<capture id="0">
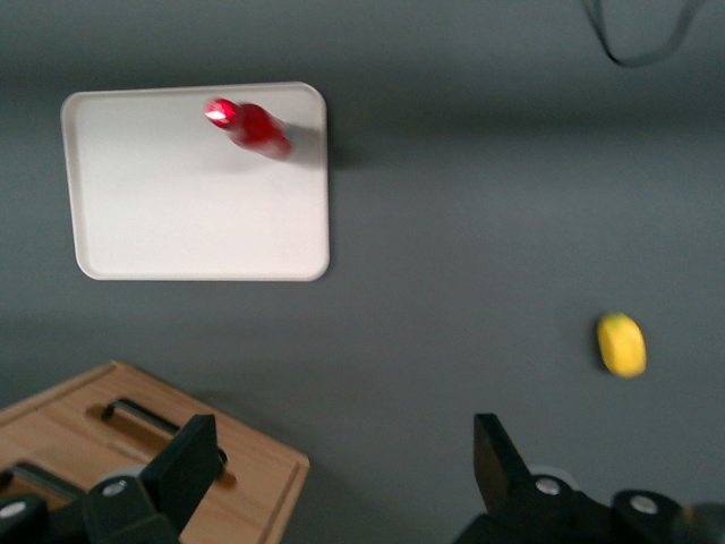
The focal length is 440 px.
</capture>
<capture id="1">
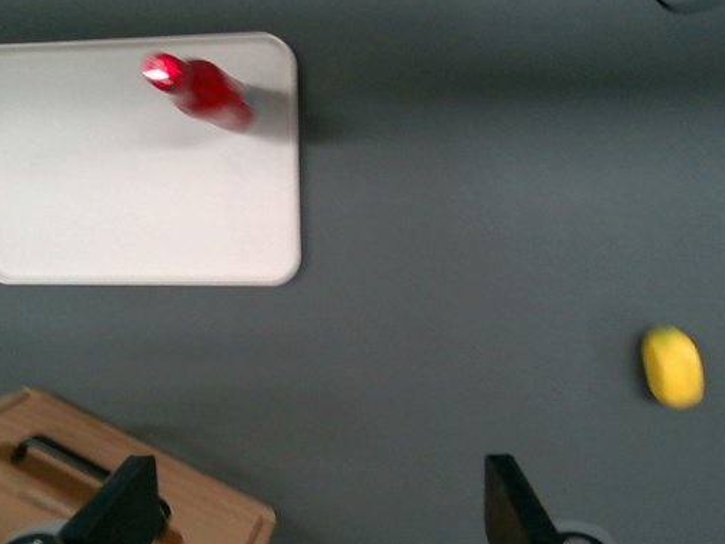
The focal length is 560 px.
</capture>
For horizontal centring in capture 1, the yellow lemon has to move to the left.
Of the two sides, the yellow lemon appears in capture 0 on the right.
